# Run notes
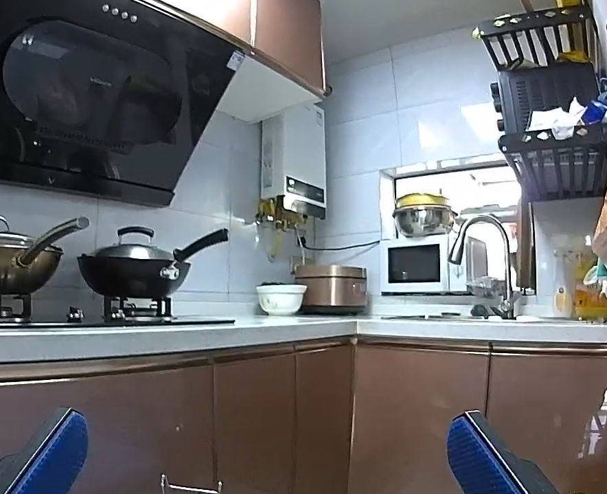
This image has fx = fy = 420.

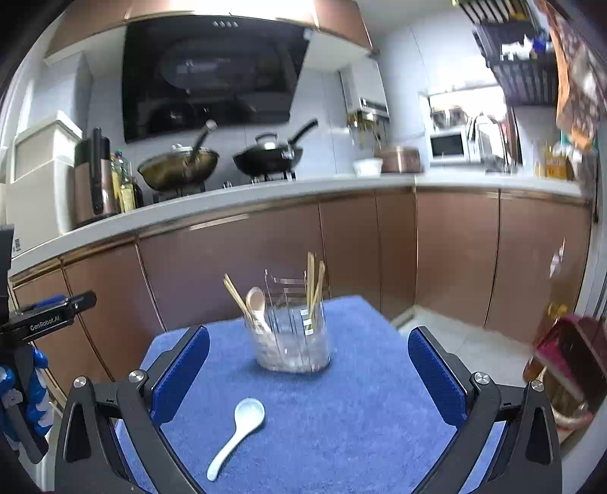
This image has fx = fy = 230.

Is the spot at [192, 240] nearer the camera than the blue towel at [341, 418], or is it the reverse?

the blue towel at [341, 418]

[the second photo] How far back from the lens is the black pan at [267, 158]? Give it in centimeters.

about 87.7 centimeters

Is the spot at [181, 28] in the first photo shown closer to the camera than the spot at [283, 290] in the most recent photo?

no

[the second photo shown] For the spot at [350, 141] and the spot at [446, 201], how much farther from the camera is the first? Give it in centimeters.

about 56.6 centimeters

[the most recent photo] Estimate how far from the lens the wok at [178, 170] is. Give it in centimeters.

about 67.3 centimeters

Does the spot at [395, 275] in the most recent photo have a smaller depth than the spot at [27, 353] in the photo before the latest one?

no

